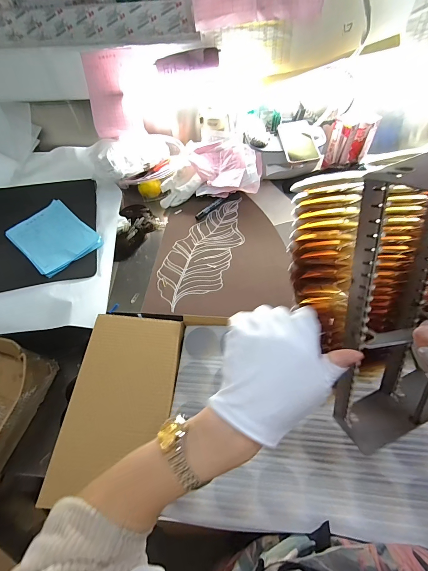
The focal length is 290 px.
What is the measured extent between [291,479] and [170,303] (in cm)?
37.6

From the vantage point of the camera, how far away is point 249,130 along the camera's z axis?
79.1 cm

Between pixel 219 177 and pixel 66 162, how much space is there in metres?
0.47

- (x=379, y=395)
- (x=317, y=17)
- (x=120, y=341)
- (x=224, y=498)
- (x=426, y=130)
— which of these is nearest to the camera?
(x=379, y=395)

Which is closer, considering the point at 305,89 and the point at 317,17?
the point at 317,17

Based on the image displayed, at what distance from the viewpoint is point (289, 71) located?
76.3cm

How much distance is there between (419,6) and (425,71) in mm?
149

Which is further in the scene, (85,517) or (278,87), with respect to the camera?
(278,87)

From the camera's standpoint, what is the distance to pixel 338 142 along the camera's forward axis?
0.80m

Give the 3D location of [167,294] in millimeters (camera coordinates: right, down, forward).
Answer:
(-100, 19, 629)

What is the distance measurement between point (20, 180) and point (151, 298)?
0.55 m

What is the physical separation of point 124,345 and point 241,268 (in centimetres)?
29.7

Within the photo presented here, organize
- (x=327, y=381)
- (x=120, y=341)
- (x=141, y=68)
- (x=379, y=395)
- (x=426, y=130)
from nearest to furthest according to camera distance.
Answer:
(x=327, y=381) < (x=379, y=395) < (x=120, y=341) < (x=141, y=68) < (x=426, y=130)

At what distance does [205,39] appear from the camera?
721 millimetres

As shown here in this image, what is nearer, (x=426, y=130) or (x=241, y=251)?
(x=241, y=251)

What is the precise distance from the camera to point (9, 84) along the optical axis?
85.4 centimetres

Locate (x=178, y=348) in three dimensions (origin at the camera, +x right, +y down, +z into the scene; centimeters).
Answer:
(-7.0, 12.2, 56.5)

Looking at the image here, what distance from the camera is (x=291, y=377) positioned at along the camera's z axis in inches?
9.61

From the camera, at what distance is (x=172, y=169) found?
79.2 centimetres

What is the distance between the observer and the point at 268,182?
83.1cm

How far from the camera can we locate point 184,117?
3.194 ft

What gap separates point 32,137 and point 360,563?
117.5 centimetres

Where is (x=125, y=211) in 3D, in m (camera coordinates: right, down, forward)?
(-0.259, -0.216, 0.849)
